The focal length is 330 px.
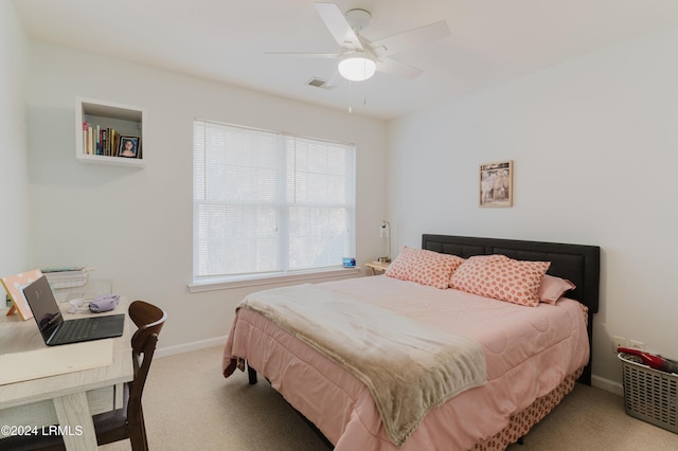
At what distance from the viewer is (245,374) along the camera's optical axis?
2.70 metres

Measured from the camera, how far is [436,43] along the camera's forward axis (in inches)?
94.2

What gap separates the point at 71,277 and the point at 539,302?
11.1 ft

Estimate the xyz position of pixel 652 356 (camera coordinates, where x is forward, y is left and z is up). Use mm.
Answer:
(2105, -2012, -841)

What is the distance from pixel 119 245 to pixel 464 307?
283cm

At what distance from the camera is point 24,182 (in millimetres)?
2350

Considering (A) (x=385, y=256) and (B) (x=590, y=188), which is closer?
(B) (x=590, y=188)

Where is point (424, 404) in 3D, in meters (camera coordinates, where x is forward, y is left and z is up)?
(1.31, -0.34, -0.72)

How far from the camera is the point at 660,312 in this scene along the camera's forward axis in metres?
2.26

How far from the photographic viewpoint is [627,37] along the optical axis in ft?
7.61

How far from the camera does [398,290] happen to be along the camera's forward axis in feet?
9.05

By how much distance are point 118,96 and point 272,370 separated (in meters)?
2.56

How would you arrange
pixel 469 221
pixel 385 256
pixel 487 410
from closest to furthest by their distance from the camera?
pixel 487 410 < pixel 469 221 < pixel 385 256

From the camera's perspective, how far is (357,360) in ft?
4.71

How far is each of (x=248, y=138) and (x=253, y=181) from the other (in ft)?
1.51

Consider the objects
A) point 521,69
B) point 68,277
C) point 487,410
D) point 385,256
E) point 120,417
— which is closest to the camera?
point 120,417

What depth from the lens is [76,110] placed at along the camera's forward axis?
7.70 ft

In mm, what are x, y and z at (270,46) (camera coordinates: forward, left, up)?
(2461, 513, 1349)

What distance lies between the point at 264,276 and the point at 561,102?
10.5 feet

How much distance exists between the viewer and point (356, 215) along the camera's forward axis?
4219mm

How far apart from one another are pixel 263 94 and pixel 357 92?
1.00 m

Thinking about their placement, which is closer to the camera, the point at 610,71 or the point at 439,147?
the point at 610,71

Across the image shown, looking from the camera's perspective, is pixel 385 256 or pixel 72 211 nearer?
pixel 72 211
